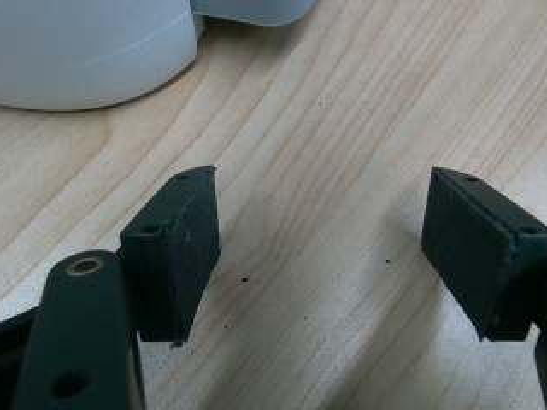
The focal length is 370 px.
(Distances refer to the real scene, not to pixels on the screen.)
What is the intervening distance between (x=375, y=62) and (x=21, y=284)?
5.28 inches

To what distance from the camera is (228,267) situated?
10.4cm

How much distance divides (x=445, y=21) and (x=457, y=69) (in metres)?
0.03

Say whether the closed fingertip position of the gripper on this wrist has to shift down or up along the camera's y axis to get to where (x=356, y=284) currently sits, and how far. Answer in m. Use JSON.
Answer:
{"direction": "down", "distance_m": 0.026}

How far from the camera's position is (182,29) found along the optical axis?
0.390 ft

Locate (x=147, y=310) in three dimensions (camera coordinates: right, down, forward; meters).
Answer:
(-0.024, 0.020, 0.072)

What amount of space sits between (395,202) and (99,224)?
3.47 inches

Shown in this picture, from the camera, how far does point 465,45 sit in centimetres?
13.9

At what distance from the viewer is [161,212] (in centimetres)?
7.4

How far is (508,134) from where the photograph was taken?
0.394 feet

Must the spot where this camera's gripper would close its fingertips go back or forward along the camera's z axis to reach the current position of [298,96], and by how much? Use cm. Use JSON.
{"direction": "forward", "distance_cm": 2.3}

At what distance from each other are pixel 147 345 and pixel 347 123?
0.09m

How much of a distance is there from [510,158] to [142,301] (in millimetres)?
116

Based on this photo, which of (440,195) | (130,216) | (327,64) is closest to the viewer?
(440,195)

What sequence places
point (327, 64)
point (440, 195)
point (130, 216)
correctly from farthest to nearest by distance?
point (327, 64) > point (130, 216) > point (440, 195)

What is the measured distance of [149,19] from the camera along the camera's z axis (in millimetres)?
109

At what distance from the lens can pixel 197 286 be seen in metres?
0.08

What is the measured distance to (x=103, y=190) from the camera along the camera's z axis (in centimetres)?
11.7

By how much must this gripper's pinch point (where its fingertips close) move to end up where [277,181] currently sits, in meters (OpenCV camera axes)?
(-0.010, -0.003, 0.008)

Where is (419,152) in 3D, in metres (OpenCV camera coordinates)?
(0.048, -0.017, 0.118)

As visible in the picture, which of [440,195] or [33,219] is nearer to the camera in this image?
[440,195]

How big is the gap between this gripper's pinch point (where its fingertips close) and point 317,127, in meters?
0.03

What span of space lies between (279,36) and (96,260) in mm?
111

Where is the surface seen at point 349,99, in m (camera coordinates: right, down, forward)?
(0.027, -0.037, 0.129)

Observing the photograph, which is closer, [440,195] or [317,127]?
[440,195]

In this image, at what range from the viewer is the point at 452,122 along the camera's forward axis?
0.404ft

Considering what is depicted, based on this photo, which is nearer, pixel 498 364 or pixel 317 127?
pixel 498 364
